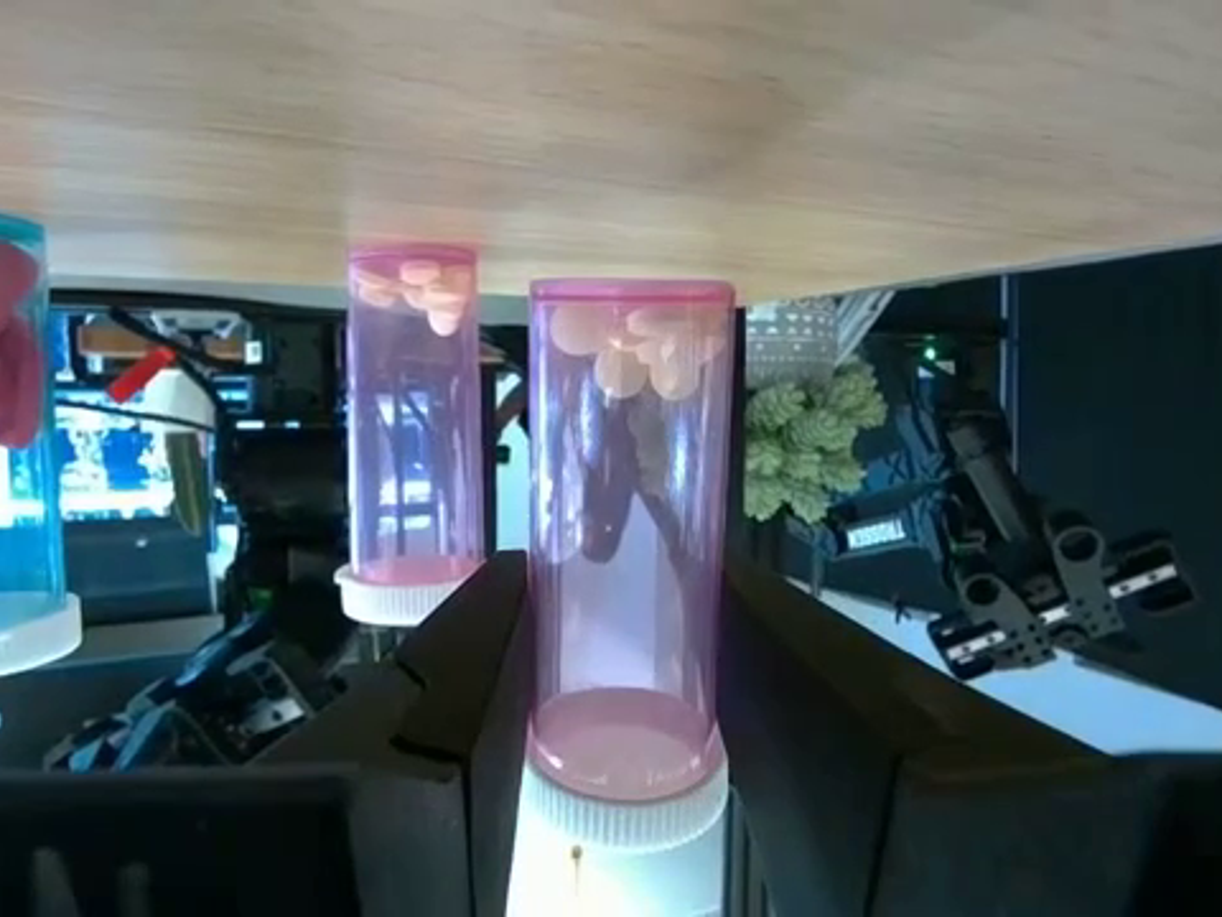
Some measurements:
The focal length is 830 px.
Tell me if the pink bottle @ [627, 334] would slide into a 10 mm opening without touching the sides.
no
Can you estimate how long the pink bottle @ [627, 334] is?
61 mm
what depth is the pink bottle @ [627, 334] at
86 mm
